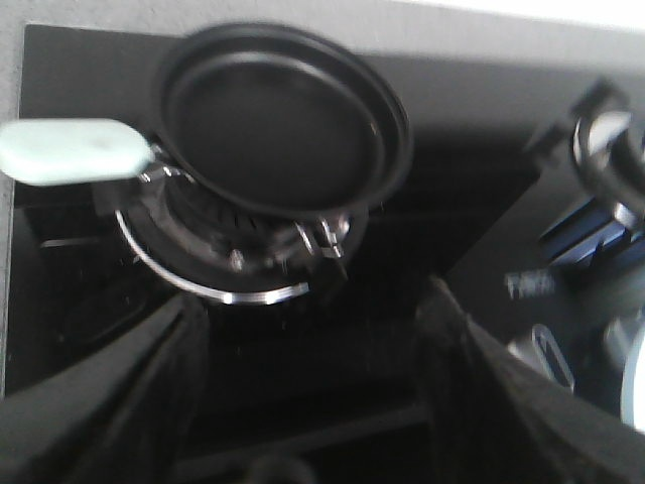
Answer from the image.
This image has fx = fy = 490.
How far back from the surface at x=602, y=461 is the surface at x=367, y=314 along the optical axis?
1. 45.5 cm
2. 28.9 cm
Answer:
2
Estimate the camera's range to the black frying pan at pixel x=282, y=121.
1. 15.5 cm
2. 33.6 cm
3. 72.6 cm
4. 7.2 cm
Answer:
2
From this vantage point, how far off is the surface at x=29, y=102?
1. 18.1 cm
2. 36.4 cm
Answer:
2
how far between the surface at x=602, y=461 and the black frying pan at pixel x=282, y=121
1. 29.8 cm
2. 65.1 cm
Answer:
1
Give me the range from the camera to the surface at x=241, y=465.
1. 27.7 cm
2. 13.0 cm
3. 19.0 cm
4. 40.4 cm
Answer:
1
The surface at x=367, y=314 is how far from the surface at x=351, y=147?
1. 21.8 cm
2. 6.3 cm
3. 11.7 cm
Answer:
3
What depth does the camera see the surface at x=425, y=304 at?
1. 5.9 cm
2. 11.8 cm
Answer:
2
How much extra distance from the camera does the surface at x=351, y=147 have compared with the surface at x=104, y=188?
1. 5.3 cm
2. 1.6 cm
3. 2.9 cm
4. 0.9 cm
Answer:
1
